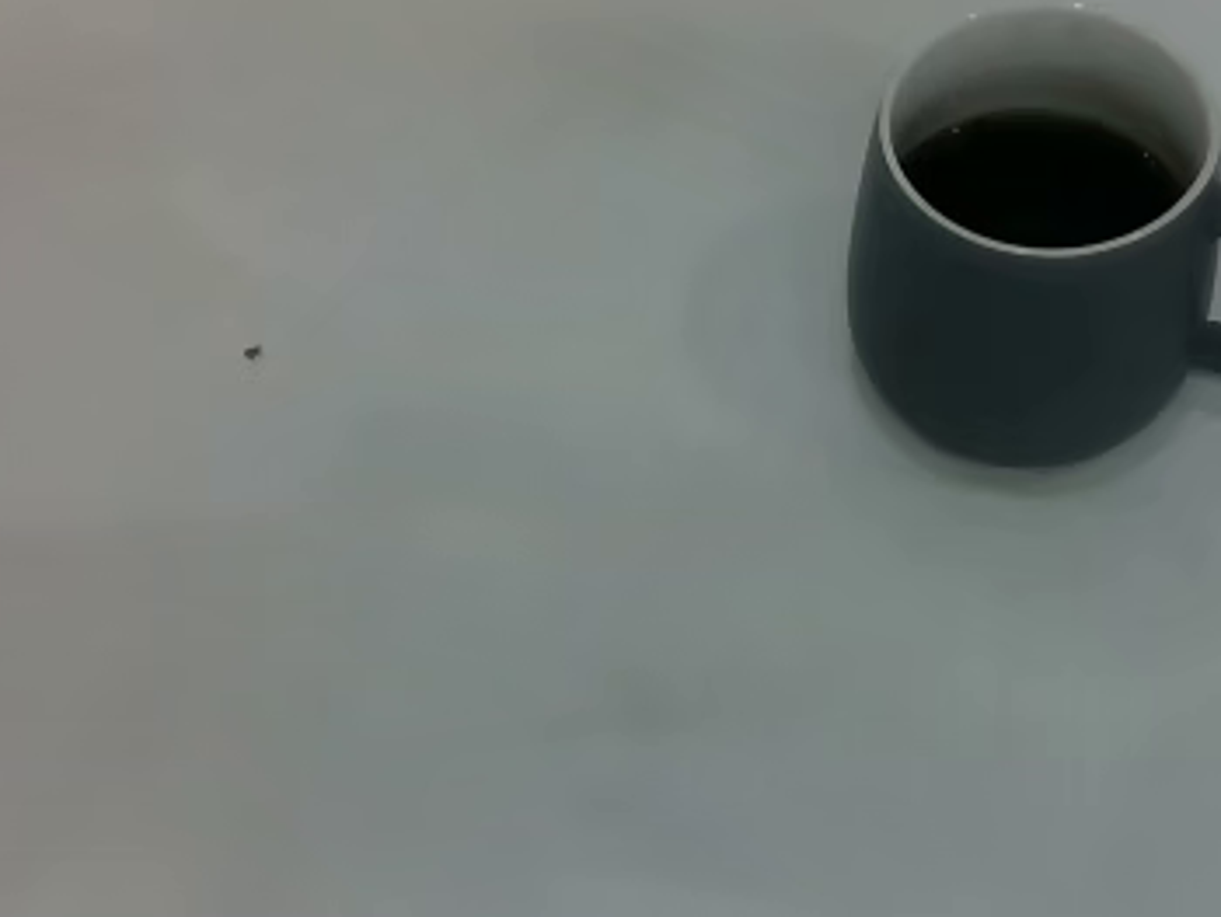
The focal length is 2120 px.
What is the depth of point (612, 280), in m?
0.602
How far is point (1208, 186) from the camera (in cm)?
51.3
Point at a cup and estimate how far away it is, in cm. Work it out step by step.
Location: (1037, 326)
Endpoints: (996, 14), (1148, 423)
Size in the image = sqrt((1148 - 996)^2 + (423 - 14)^2) = 436 px
Actual size ≈ 11.3 cm
Distance from the camera = focal length * actual size / size in the image = 2120 * 11.3 / 436 = 54.9 cm
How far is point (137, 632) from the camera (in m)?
0.543
